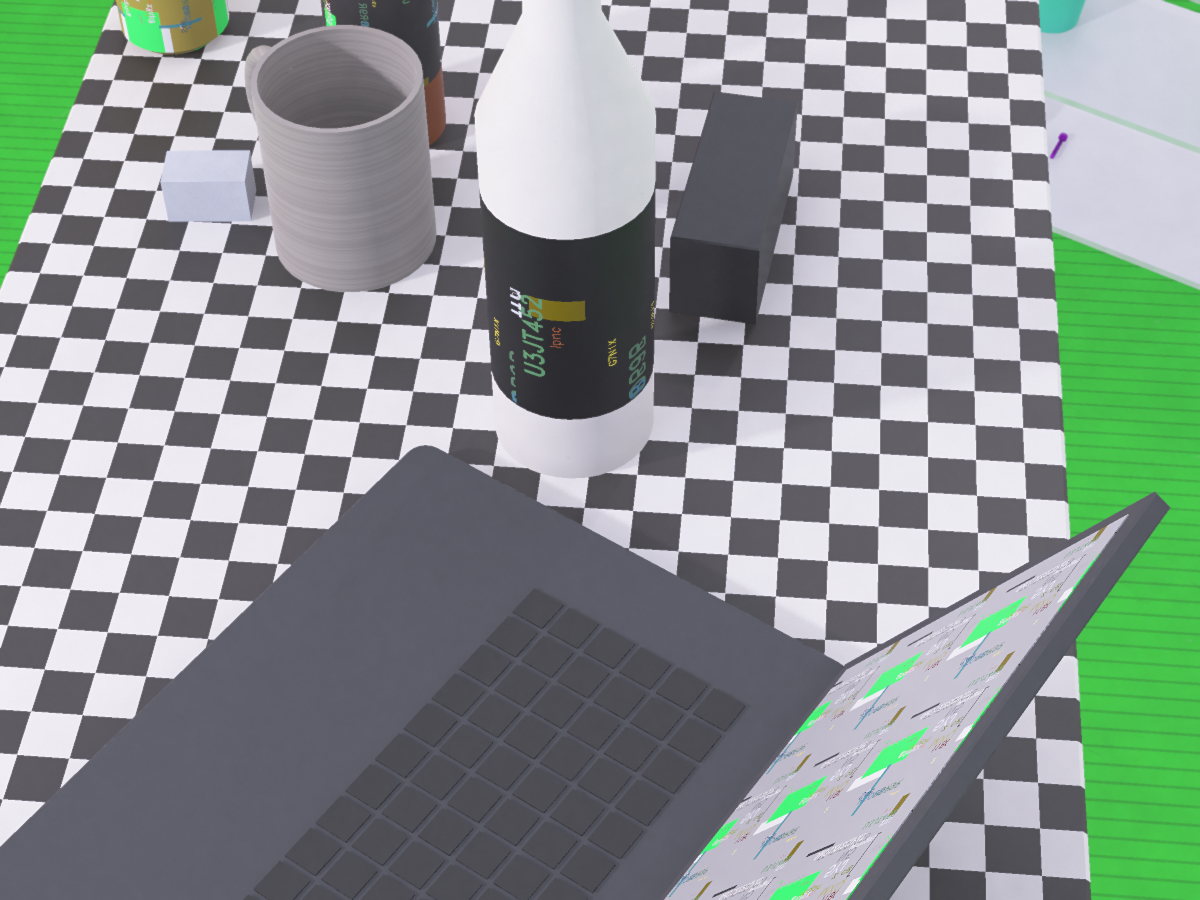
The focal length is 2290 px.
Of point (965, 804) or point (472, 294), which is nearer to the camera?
point (965, 804)

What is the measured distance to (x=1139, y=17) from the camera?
7.595 feet

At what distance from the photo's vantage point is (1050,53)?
2.277 meters

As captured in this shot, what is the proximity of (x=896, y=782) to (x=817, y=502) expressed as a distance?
12.19 inches

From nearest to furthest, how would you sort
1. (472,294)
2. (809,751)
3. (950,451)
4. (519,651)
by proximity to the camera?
1. (809,751)
2. (519,651)
3. (950,451)
4. (472,294)

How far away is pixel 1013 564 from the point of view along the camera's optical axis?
1032 millimetres

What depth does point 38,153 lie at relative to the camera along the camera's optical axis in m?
2.453

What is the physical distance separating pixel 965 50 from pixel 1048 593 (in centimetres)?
55.8

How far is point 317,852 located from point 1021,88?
1.990 ft

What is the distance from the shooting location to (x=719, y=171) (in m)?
1.139

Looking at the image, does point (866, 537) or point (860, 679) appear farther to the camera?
point (866, 537)

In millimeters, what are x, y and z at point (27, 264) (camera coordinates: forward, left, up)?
(1175, 294, 95)

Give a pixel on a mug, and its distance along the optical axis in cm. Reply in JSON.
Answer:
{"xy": [346, 177], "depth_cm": 110.2}

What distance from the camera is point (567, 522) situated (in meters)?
1.036

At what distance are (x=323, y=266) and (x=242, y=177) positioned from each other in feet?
0.239

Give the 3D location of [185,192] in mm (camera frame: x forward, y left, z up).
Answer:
(1181, 214, 133)

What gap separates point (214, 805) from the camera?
36.81 inches

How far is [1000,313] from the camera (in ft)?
3.745
